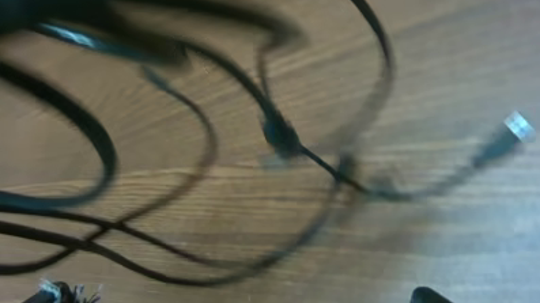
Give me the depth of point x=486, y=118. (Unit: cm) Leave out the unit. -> 34.8
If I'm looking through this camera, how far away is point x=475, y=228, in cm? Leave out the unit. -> 33.1
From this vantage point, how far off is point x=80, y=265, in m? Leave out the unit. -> 0.531
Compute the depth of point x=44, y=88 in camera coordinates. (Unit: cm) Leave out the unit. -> 69.0
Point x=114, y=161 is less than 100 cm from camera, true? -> Yes
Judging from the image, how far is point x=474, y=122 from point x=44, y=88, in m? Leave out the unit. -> 0.627
